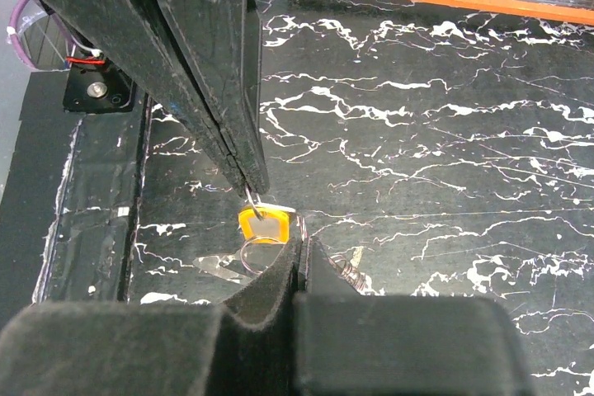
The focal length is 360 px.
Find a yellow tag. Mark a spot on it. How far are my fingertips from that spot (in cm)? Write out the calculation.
Where the fingertips would meet: at (302, 244), depth ≈ 14.9 cm
Yellow tag: at (271, 227), depth ≈ 15.9 cm
Ahead = object depth - fingertip depth = 15.9 - 14.9 = 1.0 cm
Right of the fingertips ≈ -1.5 cm
Down from the fingertips ≈ -0.6 cm
Straight-line distance = √(ahead² + right² + down²) = √(1.0² + (-1.5)² + (-0.6)²) = 1.9 cm
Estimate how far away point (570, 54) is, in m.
0.455
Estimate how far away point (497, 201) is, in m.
0.368
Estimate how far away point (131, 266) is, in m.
0.322
